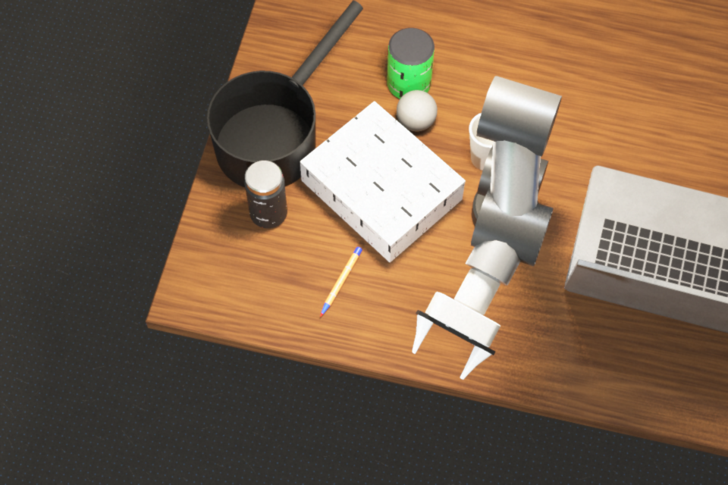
- How far does the jar at (265, 194) lie from the point of view of this shot? Answer in metres. Tell me briefly.
- Roughly 1.83 m from the viewpoint.
- Do you think the point at (68, 39) or the box at (382, 181) is closer to the camera? Tell me briefly.
- I'd say the box at (382, 181).
- Distance from camera: which is greater, the ball at (416, 111) or the point at (59, 275)? Tell me briefly.
- The point at (59, 275) is farther.
